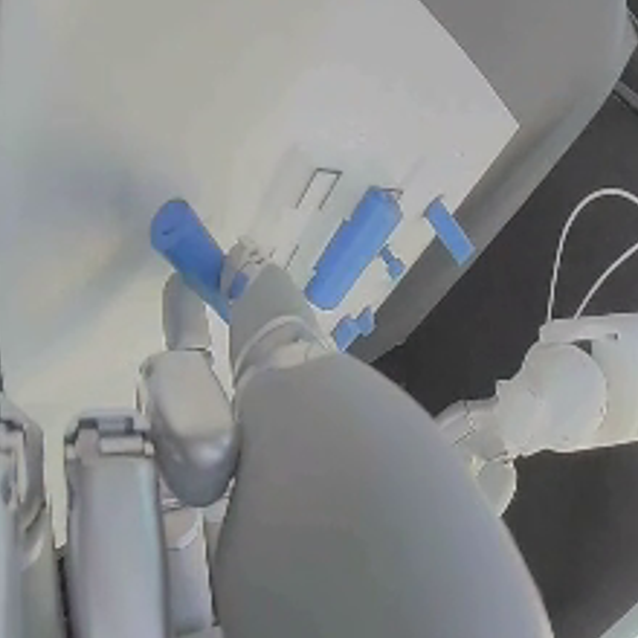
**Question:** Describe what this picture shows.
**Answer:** A grey robot hand holds a blue cylinder above a white surface, with more blue pieces lying nearby and another robot arm off to the right.

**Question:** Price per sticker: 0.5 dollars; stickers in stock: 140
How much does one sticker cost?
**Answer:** One sticker costs 0.5 dollars.

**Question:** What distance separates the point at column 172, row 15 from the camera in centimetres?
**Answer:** 8.5

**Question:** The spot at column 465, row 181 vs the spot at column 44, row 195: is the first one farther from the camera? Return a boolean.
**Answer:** True

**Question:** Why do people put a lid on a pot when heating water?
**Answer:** A lid keeps the heat in, so the water boils faster.

